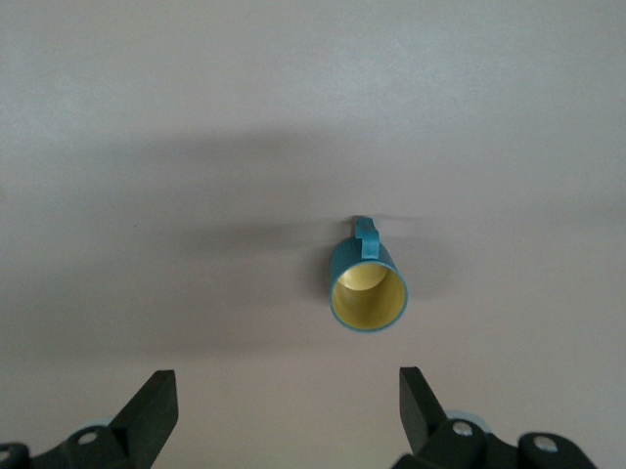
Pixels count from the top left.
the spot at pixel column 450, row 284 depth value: 488 millimeters
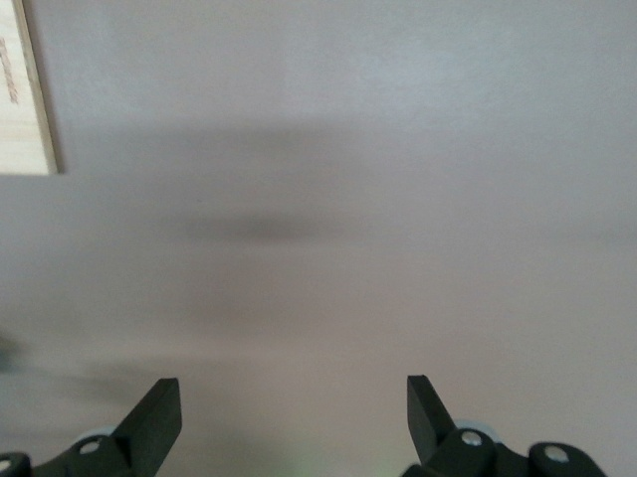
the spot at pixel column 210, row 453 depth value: 648 millimeters
